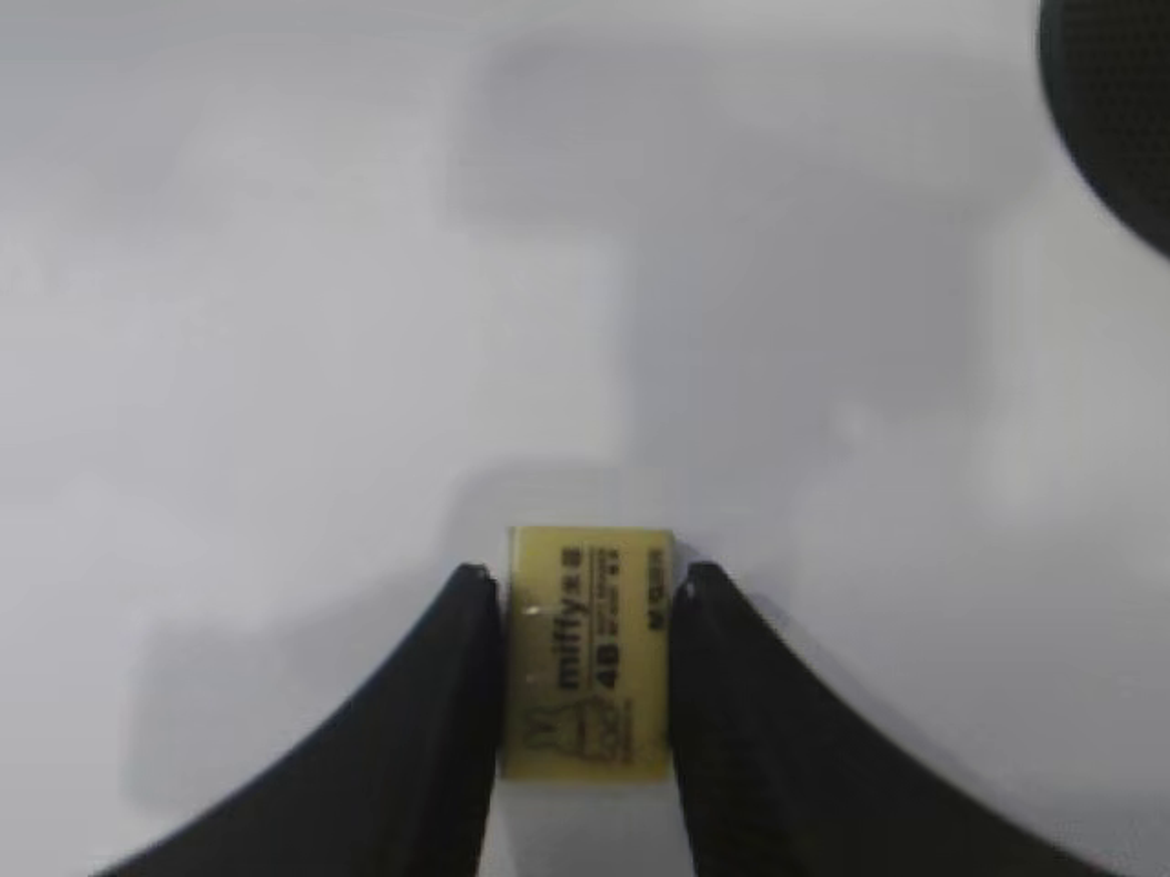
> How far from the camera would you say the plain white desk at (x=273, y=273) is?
130 mm.
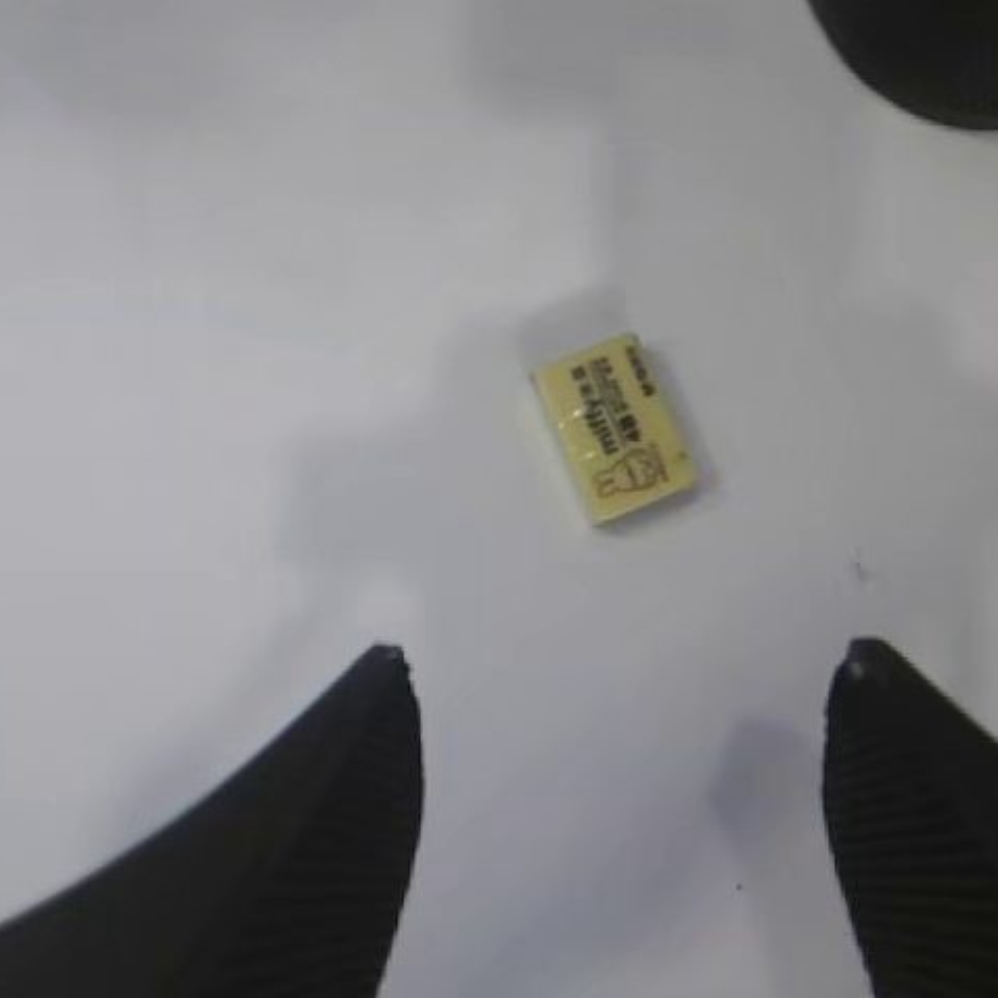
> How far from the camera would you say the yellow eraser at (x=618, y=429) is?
195 mm.
